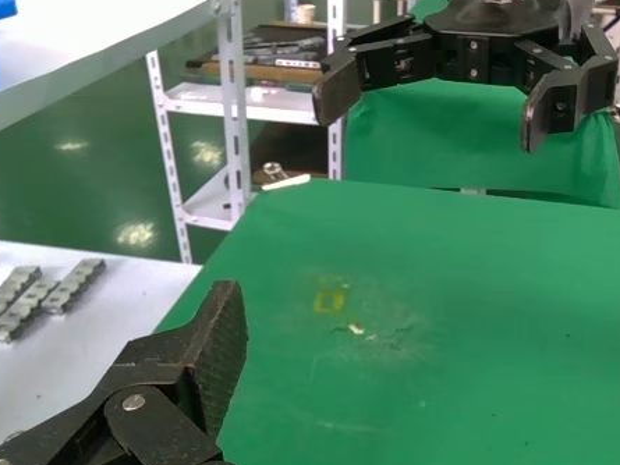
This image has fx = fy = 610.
Q: Please tell me the depth of pixel (270, 144) as seen from the camera.
A: Roughly 97 inches.
Q: Please tell me the depth of the green cloth at (456, 320) as seen from the camera.
A: Roughly 24 inches.
Q: Please tell me the depth of pixel (85, 145) as seen from the camera.
A: Roughly 111 inches.
Q: Please tell me the depth of pixel (588, 384) as seen from the camera.
A: Roughly 20 inches.
Q: Please tell me the depth of pixel (21, 274) as seen from the camera.
A: Roughly 33 inches.
